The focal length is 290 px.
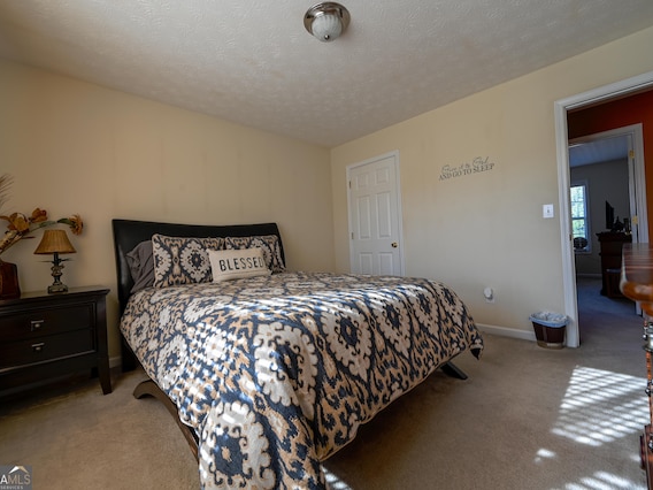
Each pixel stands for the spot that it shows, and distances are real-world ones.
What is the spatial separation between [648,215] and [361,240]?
3.27m

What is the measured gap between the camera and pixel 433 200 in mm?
3410

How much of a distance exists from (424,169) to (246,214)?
2166 mm

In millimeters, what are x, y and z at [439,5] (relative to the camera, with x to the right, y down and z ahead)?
(707, -1496, 1836)

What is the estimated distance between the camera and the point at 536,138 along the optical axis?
8.79 feet

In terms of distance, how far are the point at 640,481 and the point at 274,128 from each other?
388cm

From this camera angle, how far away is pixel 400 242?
3744 millimetres

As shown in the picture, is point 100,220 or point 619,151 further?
point 619,151

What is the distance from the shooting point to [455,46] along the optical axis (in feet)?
7.31

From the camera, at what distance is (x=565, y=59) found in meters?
2.49

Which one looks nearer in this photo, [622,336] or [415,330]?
[415,330]

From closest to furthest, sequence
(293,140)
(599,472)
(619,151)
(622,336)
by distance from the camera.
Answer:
(599,472)
(622,336)
(293,140)
(619,151)

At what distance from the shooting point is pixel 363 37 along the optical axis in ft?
6.84

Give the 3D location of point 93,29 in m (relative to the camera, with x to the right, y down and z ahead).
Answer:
(-1.50, -1.38, 1.89)

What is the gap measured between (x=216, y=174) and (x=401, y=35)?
2.21 meters

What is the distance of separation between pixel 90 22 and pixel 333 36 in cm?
153

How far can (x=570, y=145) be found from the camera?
404 cm

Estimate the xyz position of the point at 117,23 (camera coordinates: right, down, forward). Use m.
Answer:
(-1.31, -1.39, 1.85)

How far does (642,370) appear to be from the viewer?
2016 millimetres

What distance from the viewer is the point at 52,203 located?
230cm

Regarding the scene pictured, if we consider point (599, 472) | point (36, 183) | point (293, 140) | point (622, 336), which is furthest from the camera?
point (293, 140)

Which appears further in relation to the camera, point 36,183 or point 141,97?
point 141,97

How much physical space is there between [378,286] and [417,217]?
204cm
